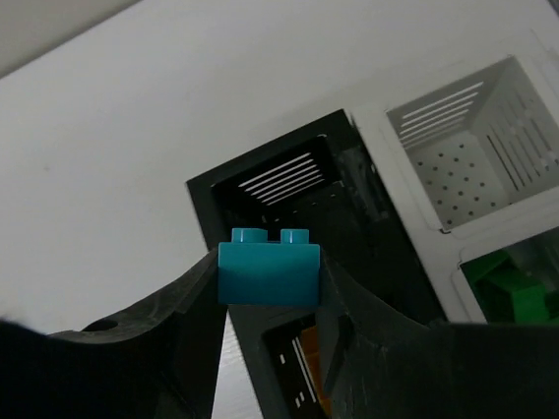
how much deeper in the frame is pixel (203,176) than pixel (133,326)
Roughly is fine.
162 millimetres.
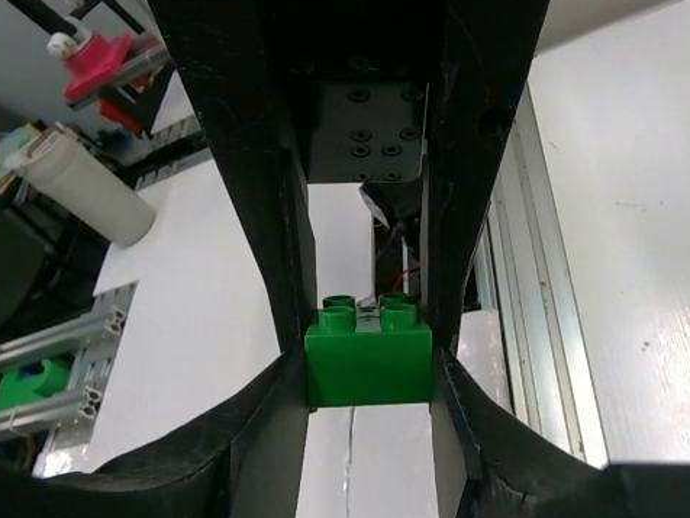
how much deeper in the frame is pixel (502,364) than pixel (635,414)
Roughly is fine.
76 millimetres.
